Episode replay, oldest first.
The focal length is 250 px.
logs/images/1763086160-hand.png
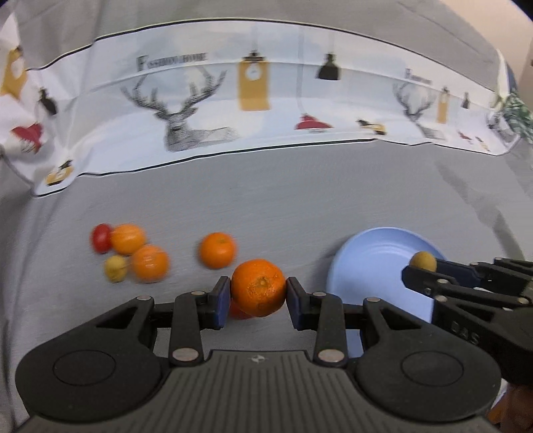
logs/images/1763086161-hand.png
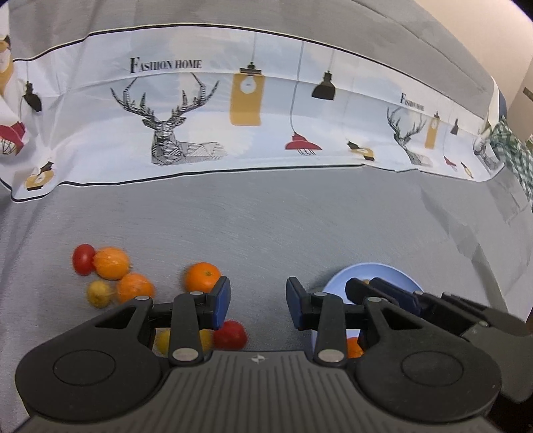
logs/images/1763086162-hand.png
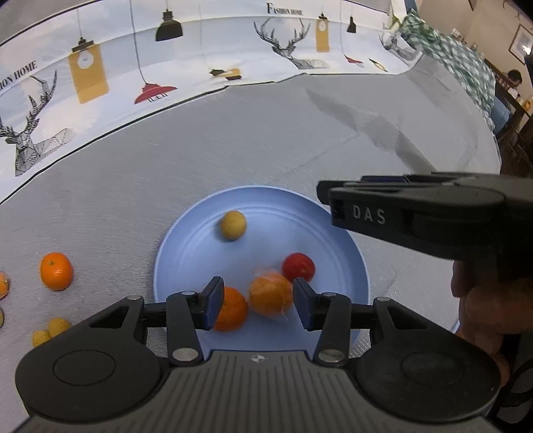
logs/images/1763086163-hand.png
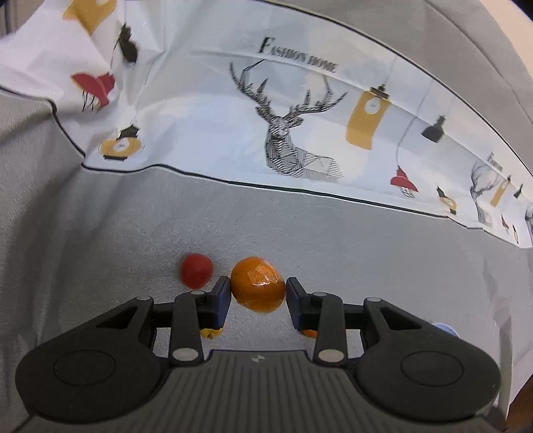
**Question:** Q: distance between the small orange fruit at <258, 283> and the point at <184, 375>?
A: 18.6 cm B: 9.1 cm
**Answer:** B

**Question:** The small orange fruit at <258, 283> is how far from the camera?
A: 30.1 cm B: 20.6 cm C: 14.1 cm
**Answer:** C

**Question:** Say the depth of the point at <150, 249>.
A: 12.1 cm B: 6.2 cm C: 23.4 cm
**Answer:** C

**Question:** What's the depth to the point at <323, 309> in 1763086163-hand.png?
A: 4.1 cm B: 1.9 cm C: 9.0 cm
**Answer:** C

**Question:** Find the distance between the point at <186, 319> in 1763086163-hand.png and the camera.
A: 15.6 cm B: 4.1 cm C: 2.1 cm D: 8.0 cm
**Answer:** D

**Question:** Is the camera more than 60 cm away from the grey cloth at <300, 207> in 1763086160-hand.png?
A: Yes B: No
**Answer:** B

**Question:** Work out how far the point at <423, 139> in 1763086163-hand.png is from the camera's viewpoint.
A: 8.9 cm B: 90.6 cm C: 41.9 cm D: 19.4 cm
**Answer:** C

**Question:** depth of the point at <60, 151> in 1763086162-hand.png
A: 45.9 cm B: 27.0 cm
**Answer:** B

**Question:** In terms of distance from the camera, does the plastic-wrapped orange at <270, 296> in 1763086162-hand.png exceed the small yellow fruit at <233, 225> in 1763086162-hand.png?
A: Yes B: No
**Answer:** B

